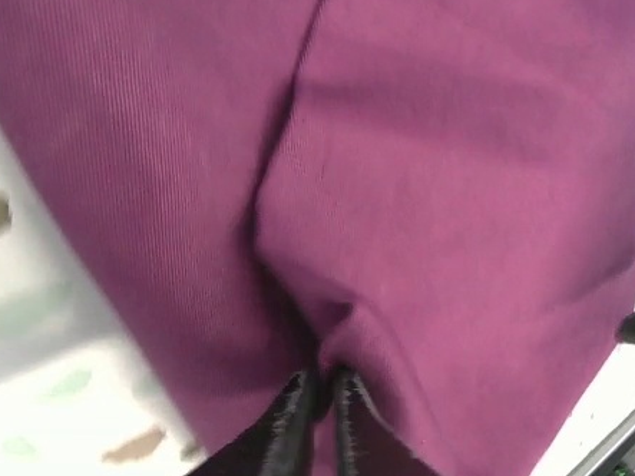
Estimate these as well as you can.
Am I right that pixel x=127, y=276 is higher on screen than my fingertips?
yes
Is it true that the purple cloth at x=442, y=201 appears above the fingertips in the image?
yes
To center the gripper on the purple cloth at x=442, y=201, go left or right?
right
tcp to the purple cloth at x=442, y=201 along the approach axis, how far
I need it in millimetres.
58 millimetres
